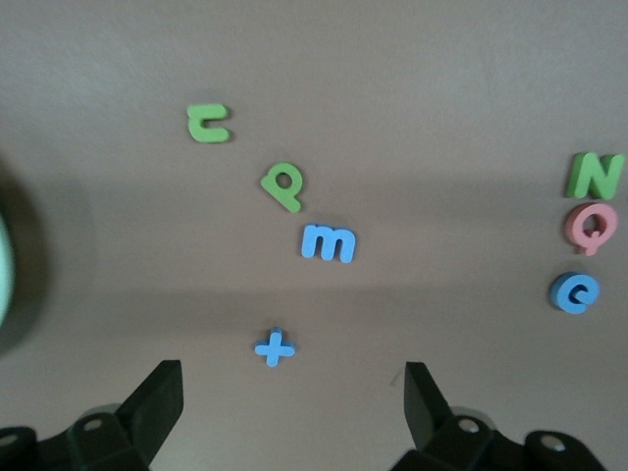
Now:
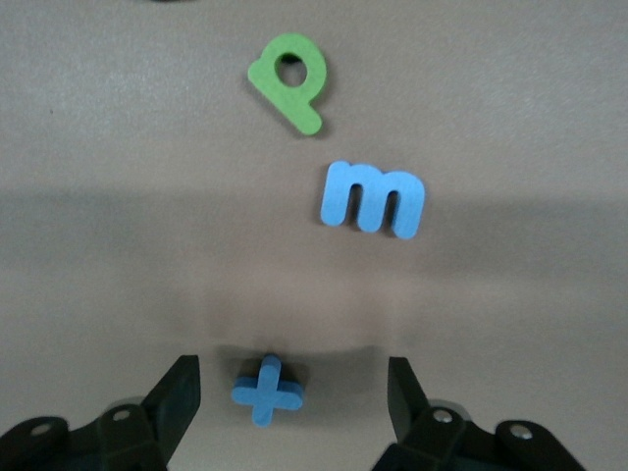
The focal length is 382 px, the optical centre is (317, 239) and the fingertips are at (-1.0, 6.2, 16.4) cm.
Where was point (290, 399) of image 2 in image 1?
[288, 350]
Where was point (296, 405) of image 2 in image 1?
[292, 353]
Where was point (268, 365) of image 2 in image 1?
[274, 332]
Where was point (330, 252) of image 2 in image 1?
[307, 270]
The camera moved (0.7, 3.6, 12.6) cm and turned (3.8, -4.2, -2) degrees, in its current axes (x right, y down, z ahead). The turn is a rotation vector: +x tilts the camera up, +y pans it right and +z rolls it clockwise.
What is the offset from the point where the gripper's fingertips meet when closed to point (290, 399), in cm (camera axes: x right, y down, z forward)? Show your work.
Match in image 1: (288, 350)
Lens distortion: small
Without the rotation = (288, 350) rotated by (-3.8, 4.2, 2) degrees = (311, 377)
Disparity in y = 377 - 399 = -22 px
Pixels from centre = 377 - 239 = 138 px
Depth = (focal length · move down - pixels from centre · move ahead) / disparity = (382 · 3.6 - 138 · 12.6) / (-22) = (1375.2 - 1738.8) / (-22) = -363.6 / (-22) = 16.5 cm
Right of the camera = (x - centre x) · depth / focal length = (290 - 317) · 16.5 / 382 = -1.2 cm
Down from the camera = (y - centre y) · depth / focal length = (399 - 239) · 16.5 / 382 = 6.9 cm
Offset = (right, down, depth) - fingertips = (-1.2, 6.9, 16.5) - (-1.0, 6.2, 16.4) = (-0.2, 0.7, 0.1) cm
Would closing now pinch that exact spot? yes
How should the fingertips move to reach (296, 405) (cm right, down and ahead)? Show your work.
Match in image 1: (292, 353)
Lens distortion: small
Without the rotation = (292, 353) rotated by (-3.8, 4.2, 2) degrees = (315, 380)
Disparity in y = 380 - 405 = -25 px
Pixels from centre = 380 - 239 = 141 px
Depth = (focal length · move down - pixels from centre · move ahead) / disparity = (382 · 3.6 - 141 · 12.6) / (-25) = (1375.2 - 1776.6) / (-25) = -401.4 / (-25) = 16.1 cm
Right of the camera = (x - centre x) · depth / focal length = (296 - 317) · 16.1 / 382 = -0.9 cm
Down from the camera = (y - centre y) · depth / focal length = (405 - 239) · 16.1 / 382 = 7.0 cm
Offset = (right, down, depth) - fingertips = (-0.9, 7.0, 16.1) - (-1.0, 6.2, 16.4) = (0.1, 0.8, -0.3) cm
Would closing now pinch that exact spot? yes
